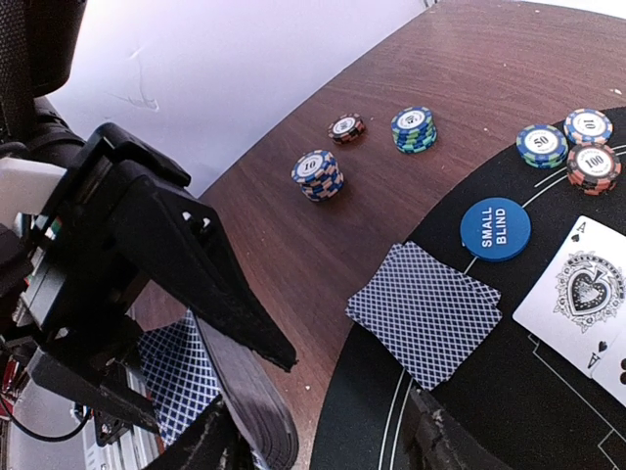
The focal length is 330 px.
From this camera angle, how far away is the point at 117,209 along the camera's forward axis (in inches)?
3.48

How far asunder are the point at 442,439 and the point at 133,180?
0.360 feet

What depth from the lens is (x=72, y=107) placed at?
0.356 m

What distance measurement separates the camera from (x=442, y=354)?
173 millimetres

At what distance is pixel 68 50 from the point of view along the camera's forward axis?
0.326 feet

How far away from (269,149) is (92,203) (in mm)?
350

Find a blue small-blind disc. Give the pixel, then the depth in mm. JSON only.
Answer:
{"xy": [496, 228], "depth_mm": 196}

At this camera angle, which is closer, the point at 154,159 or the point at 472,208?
the point at 154,159

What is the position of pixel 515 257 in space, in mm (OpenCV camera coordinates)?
(124, 15, 182)

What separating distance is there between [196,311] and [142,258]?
24 mm

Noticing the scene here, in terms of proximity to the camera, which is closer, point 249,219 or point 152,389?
point 152,389

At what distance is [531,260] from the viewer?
0.572 ft

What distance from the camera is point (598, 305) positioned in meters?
0.135

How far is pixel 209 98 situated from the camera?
0.447 meters

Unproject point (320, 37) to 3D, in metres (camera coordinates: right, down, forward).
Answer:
(0.004, -0.311, 0.469)

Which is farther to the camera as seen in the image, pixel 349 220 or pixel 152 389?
pixel 349 220

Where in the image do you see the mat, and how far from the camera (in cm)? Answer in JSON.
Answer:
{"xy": [430, 220], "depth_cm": 23.1}

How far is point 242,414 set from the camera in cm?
7.7

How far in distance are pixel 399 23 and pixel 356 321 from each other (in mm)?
543
